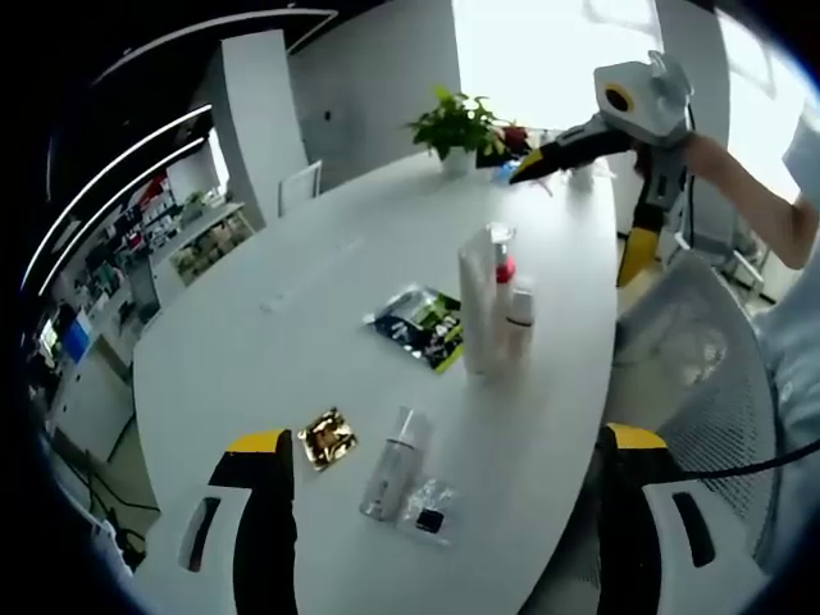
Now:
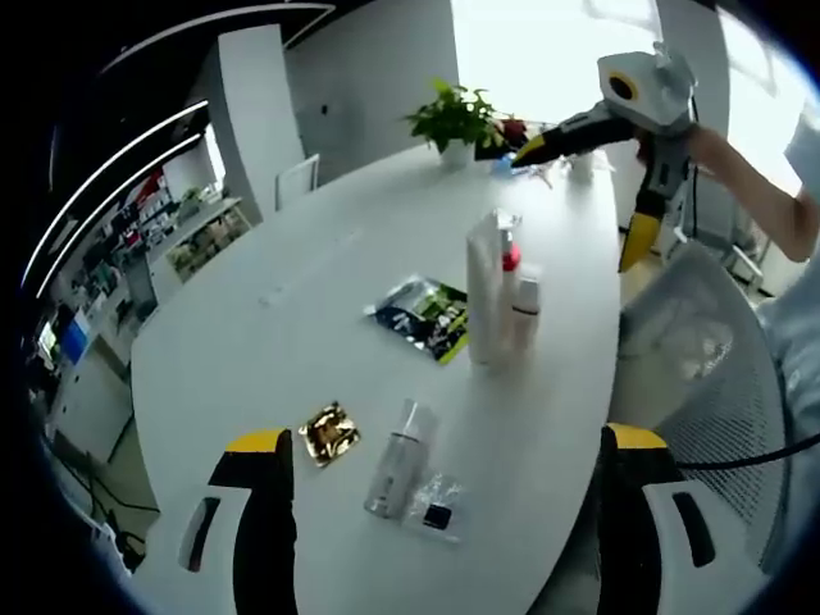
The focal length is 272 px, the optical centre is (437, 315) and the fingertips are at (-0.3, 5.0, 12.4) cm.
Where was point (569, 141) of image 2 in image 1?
[567, 154]
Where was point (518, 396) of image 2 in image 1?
[513, 404]
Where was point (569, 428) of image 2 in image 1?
[562, 436]
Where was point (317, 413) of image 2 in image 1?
[315, 418]
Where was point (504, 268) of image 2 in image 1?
[497, 281]
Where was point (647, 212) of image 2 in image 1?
[645, 226]
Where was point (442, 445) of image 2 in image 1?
[437, 452]
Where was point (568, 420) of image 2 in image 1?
[561, 429]
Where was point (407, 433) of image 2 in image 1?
[403, 440]
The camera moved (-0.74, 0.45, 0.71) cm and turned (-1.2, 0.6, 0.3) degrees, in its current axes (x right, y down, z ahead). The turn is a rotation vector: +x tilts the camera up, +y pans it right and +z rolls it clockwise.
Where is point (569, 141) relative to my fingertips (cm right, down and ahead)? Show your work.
Same point in image 1: (567, 154)
Lens distortion: too large to triangulate
Depth by eye ≈ 19.8 cm
Right of the camera ≈ 12.7 cm
Down from the camera ≈ -16.6 cm
From the fingertips = (right, down, depth) - fingertips = (12.7, -16.6, 19.8) - (-0.3, 5.0, 12.4) = (13.0, -21.6, 7.4) cm
Would the fingertips close on that exact spot? no
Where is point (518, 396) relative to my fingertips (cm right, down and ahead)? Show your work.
Same point in image 1: (513, 404)
Lens distortion: small
With the camera's turn undone = (513, 404) rotated by (1.2, -0.6, -0.3) degrees = (510, 397)
Disparity in x = 510 - 518 = -8 px, too small to triangulate
Depth by eye ≈ 28.1 cm
Right of the camera ≈ 8.9 cm
Down from the camera ≈ 8.9 cm
From the fingertips = (right, down, depth) - fingertips = (8.9, 8.9, 28.1) - (-0.3, 5.0, 12.4) = (9.2, 3.9, 15.7) cm
Would the fingertips close on that exact spot? no
